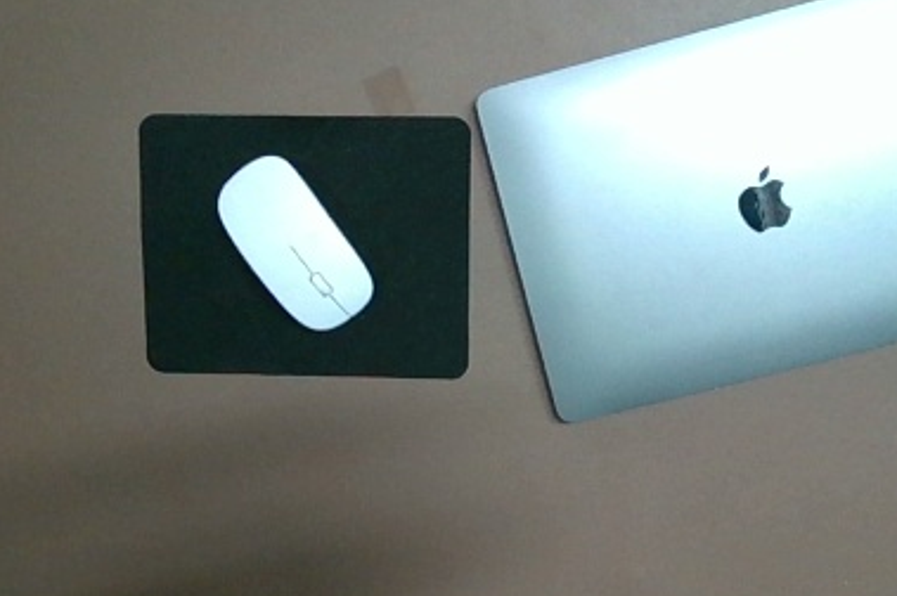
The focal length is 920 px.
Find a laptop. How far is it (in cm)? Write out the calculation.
Pixel: (775, 192)
Edge pixels: (723, 26), (810, 362)
Apparent size = √((810 - 723)² + (362 - 26)²) = 347 px
True size ≈ 20.9 cm
Depth = focal length × true size / apparent size = 920 × 20.9 / 347 = 55.4 cm
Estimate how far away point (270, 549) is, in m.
0.60
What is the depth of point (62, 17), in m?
0.56
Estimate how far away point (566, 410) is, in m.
0.57
